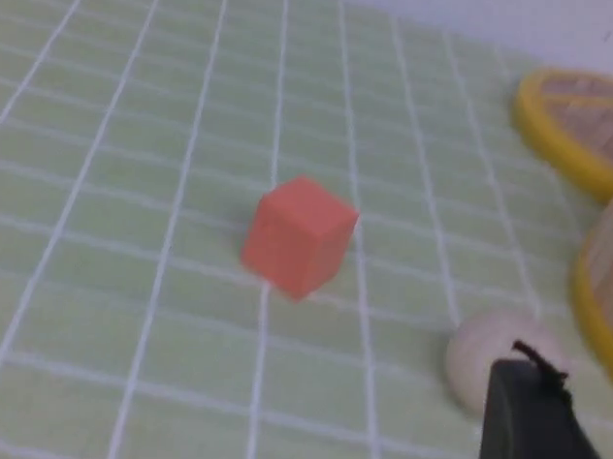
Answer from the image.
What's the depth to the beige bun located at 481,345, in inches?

15.6 inches.

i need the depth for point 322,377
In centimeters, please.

39.9 centimeters.

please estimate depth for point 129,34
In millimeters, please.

648 millimeters.

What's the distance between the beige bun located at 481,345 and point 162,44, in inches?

14.6 inches.

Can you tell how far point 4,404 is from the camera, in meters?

0.324 meters.

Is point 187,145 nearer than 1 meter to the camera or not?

Yes.

